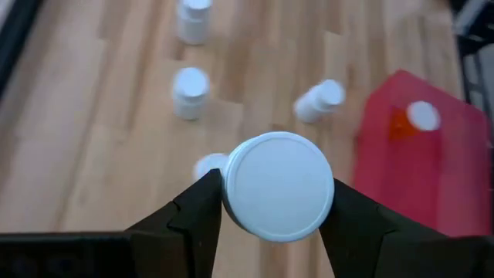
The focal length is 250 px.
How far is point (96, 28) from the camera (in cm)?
32.9
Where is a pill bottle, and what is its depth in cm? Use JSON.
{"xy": [278, 185], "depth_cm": 7.9}
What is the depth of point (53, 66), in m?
0.30
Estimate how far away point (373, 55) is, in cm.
45.7
